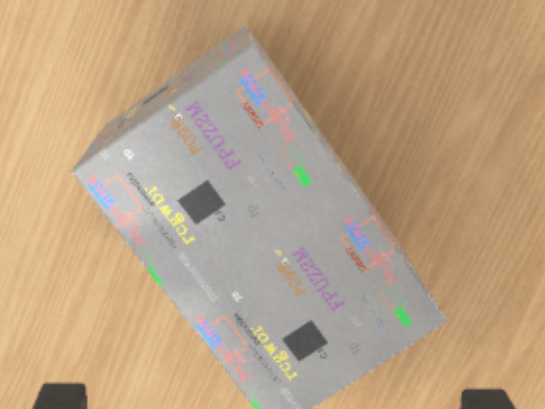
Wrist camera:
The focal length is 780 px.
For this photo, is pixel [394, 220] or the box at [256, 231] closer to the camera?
It's the box at [256, 231].

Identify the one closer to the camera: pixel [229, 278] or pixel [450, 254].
It looks like pixel [229, 278] is nearer.

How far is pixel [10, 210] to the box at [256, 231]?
Straight line: 13.1 cm.

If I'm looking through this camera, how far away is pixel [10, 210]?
It's about 33.7 cm away.

